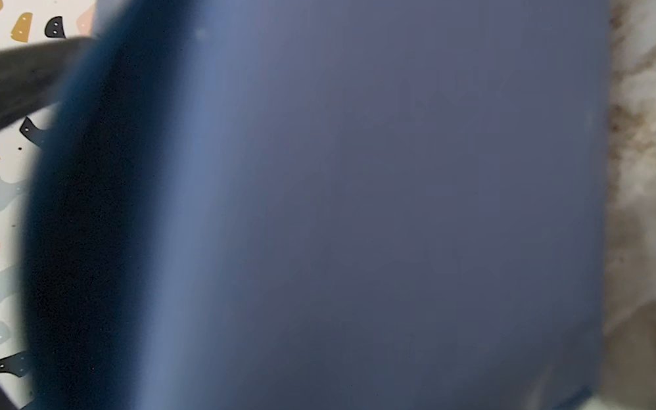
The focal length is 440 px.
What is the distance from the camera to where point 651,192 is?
0.07 m

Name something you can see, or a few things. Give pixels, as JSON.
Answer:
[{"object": "paper", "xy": [351, 94]}]

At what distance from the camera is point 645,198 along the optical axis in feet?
0.24

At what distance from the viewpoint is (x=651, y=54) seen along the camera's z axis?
0.07m

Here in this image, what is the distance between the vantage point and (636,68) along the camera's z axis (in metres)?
0.07

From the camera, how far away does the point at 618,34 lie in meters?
0.08

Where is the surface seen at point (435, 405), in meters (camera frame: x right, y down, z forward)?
(0.015, 0.025, 0.062)

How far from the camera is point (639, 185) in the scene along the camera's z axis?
2.92 inches

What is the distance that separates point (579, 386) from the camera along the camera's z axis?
79mm

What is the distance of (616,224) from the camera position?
0.08 metres
